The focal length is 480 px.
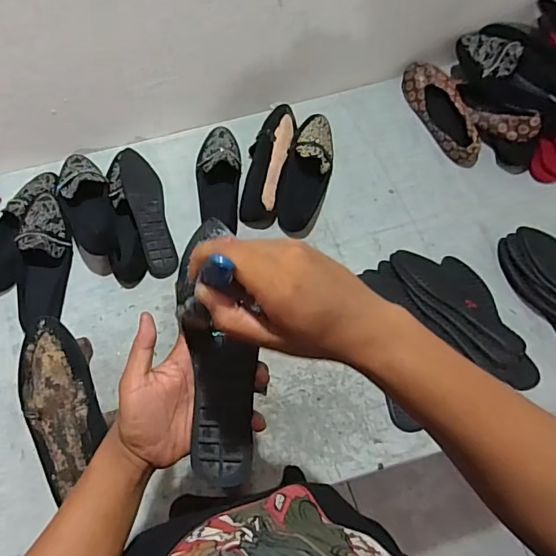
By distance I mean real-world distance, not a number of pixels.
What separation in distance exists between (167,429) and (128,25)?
606mm

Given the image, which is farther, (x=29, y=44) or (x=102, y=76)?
(x=102, y=76)

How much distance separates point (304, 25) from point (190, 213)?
0.37m

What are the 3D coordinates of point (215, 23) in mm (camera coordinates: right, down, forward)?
(-106, -405, 766)

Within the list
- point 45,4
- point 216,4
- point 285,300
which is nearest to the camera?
point 285,300

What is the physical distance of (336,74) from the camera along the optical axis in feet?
3.20

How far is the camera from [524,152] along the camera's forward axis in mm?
998

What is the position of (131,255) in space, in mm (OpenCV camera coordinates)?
(-258, -39, 808)

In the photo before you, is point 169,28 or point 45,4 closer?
point 45,4

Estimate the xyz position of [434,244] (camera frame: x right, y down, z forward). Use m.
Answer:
(0.269, -0.060, 0.910)

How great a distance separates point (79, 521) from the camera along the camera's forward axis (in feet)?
1.25

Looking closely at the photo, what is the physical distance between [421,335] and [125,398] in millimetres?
247

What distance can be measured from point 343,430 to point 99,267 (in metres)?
0.48

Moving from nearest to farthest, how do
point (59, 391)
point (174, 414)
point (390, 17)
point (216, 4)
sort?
point (174, 414) < point (59, 391) < point (216, 4) < point (390, 17)

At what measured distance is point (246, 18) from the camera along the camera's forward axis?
2.558 feet

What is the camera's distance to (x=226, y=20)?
77.0 cm

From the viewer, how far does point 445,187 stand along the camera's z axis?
0.96m

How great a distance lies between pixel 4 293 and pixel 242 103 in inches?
22.52

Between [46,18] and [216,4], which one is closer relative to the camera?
[46,18]

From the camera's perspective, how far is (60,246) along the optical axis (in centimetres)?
77.8

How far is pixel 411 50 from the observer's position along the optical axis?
3.447ft

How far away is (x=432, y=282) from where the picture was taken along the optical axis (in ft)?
2.84

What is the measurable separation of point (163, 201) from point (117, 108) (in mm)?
185
